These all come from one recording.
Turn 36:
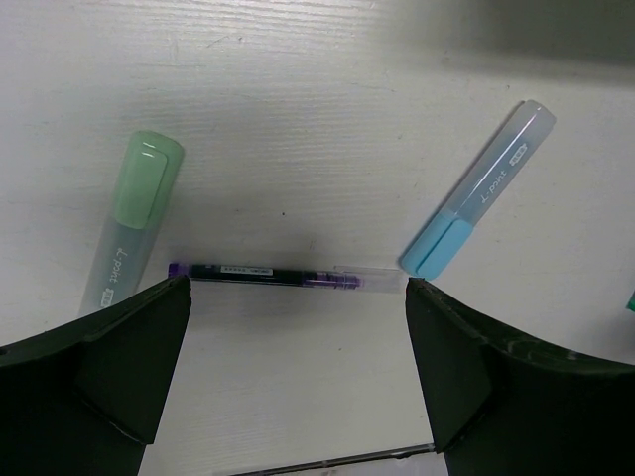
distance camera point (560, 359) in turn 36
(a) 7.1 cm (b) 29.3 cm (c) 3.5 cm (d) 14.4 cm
(a) 7.1 cm
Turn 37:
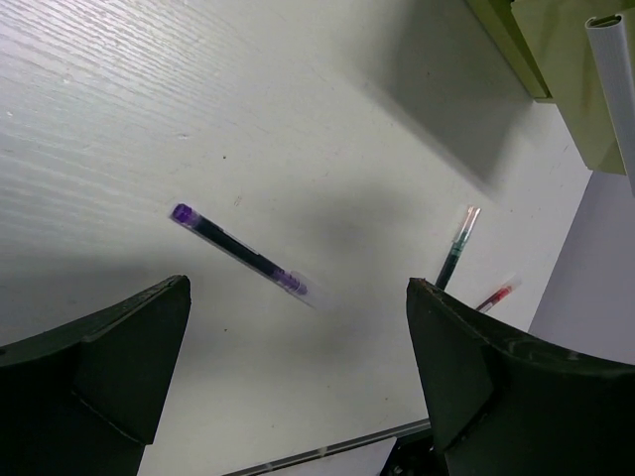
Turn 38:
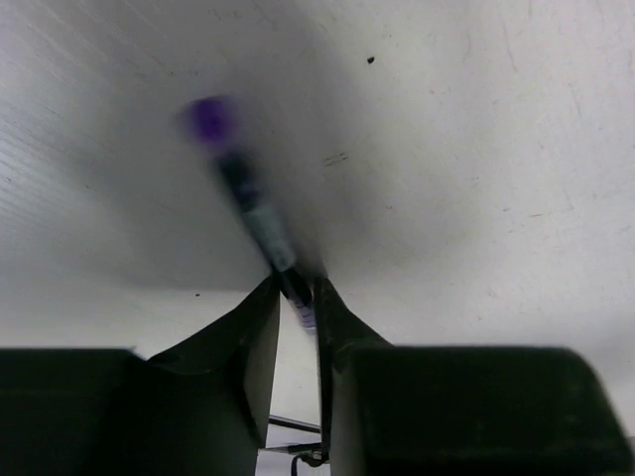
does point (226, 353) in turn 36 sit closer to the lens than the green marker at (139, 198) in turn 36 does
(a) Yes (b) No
(b) No
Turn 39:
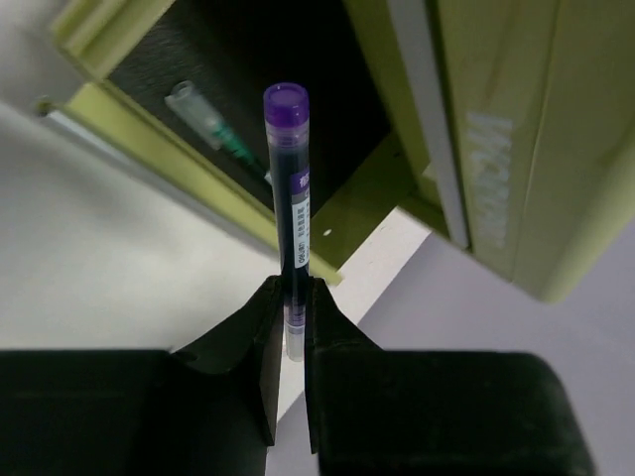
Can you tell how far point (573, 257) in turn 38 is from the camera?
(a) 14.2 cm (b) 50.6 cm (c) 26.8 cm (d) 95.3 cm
(a) 14.2 cm
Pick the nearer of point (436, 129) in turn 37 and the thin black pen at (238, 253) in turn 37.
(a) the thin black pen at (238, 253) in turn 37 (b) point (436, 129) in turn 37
(a) the thin black pen at (238, 253) in turn 37
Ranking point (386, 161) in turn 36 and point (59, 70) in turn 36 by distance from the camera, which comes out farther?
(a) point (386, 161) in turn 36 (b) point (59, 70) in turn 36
(a) point (386, 161) in turn 36
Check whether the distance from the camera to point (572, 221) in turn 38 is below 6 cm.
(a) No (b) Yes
(a) No
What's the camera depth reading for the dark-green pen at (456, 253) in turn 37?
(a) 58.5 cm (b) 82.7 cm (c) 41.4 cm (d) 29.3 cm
(c) 41.4 cm
